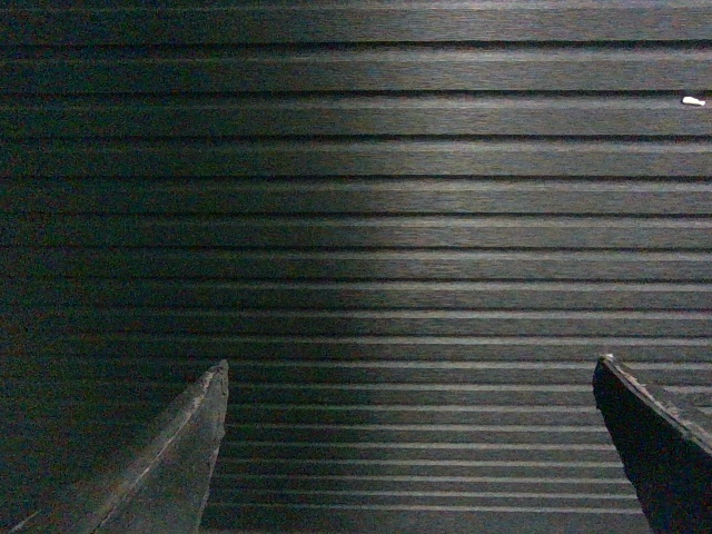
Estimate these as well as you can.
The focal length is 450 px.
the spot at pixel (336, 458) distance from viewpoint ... 37.6 centimeters
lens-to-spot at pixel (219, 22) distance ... 21.9 centimeters
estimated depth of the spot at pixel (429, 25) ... 21.9 centimeters
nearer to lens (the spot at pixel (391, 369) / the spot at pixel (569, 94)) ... the spot at pixel (569, 94)
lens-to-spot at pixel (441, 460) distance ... 37.0 centimeters
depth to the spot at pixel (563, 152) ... 24.6 centimeters
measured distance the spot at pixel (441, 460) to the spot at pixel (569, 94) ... 28.8 centimeters
